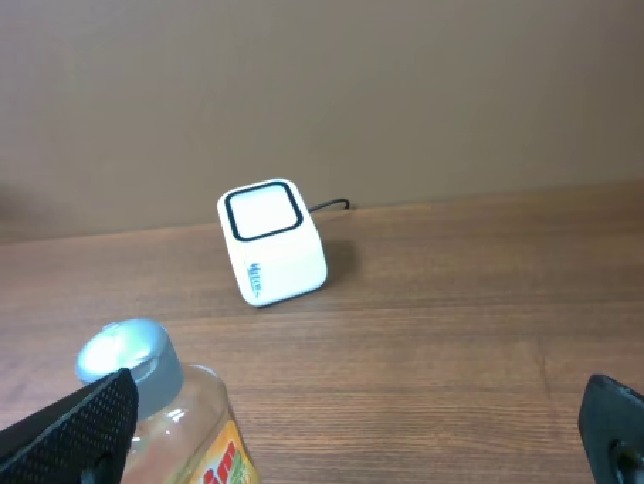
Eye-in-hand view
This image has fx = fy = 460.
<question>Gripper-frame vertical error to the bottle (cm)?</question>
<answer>7.4 cm down</answer>
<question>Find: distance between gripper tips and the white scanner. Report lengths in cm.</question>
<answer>Roughly 36.7 cm</answer>
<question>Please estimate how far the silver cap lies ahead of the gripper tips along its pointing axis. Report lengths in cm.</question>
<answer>Roughly 5.6 cm</answer>
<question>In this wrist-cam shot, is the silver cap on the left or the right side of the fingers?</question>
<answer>Left</answer>
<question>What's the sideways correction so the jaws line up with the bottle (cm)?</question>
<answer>6.3 cm to the left</answer>
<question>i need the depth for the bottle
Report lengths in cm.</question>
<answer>Roughly 16.9 cm</answer>
